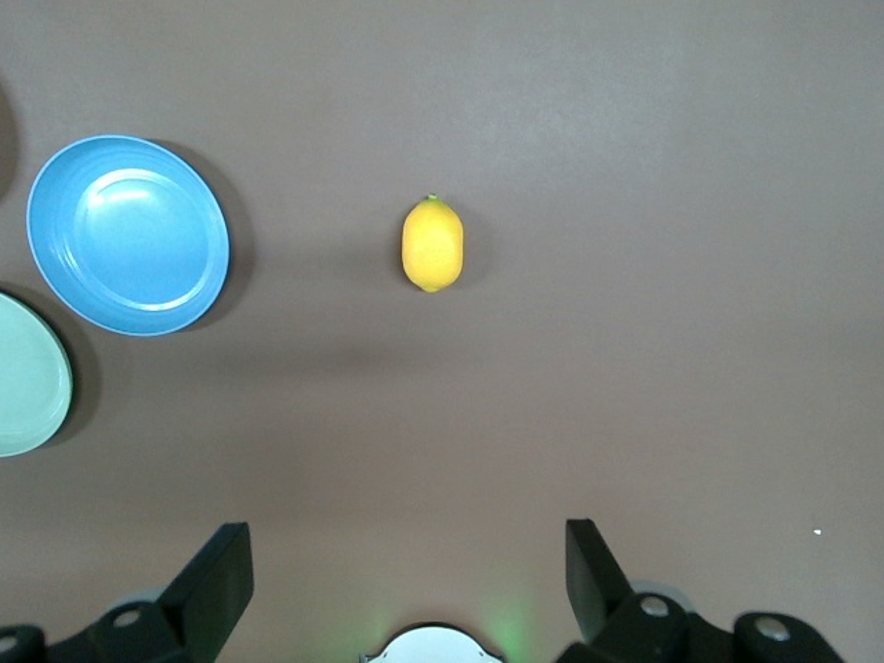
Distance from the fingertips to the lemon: 0.38 m.
